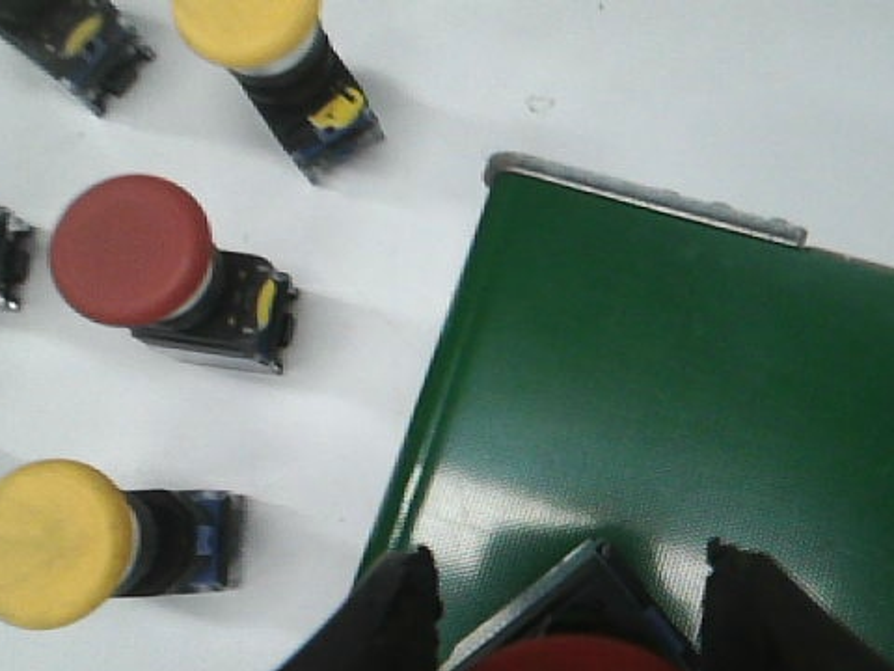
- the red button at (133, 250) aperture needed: 3.7 cm.
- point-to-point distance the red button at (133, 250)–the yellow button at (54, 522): 6.5 cm.
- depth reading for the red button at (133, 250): 21.7 cm.
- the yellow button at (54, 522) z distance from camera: 20.5 cm.
